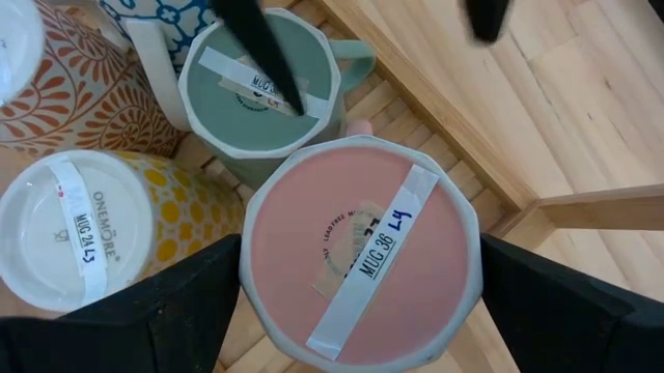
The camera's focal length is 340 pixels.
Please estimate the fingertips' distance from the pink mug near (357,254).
My estimate: 0.4 inches.
